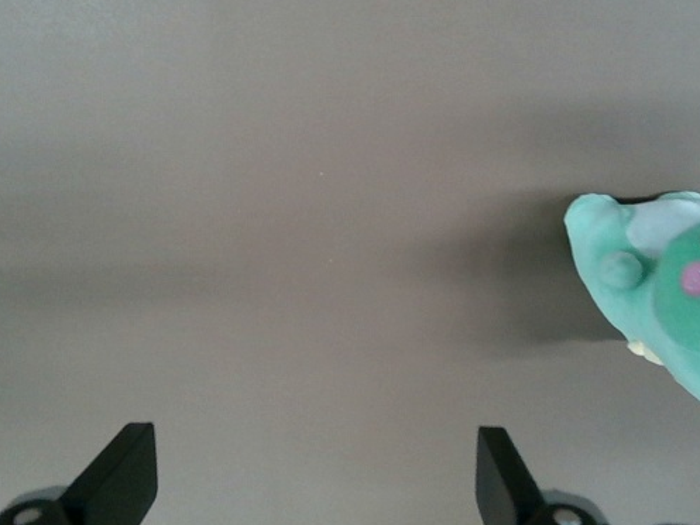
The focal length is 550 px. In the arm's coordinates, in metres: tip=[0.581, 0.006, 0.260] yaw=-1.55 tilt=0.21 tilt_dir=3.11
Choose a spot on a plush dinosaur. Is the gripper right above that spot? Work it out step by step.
Plush dinosaur: at (695, 274)
Spot straight below the gripper: (343, 207)
Gap right in the picture ≈ 0.180 m
Gap up in the picture ≈ 0.003 m
Picture right, in the arm's axes = (cos(yaw), sin(yaw)) = (cos(-1.55), sin(-1.55)) = (0.021, -1.000)
Picture up, in the arm's axes = (-sin(yaw), cos(yaw)) = (1.000, 0.021)
Move = gap right × picture right + gap up × picture up = 0.180 × (0.021, -1.000) + 0.003 × (1.000, 0.021) = (0.007, -0.180) m
New position = tip + move = (0.581, 0.006) + (0.007, -0.180) = (0.588, -0.174) m
Length of the move = √(0.007² + (-0.180)²) = 0.180 m
Lined up (within 0.02 m)? 0.180 ≥ 0.02, so no
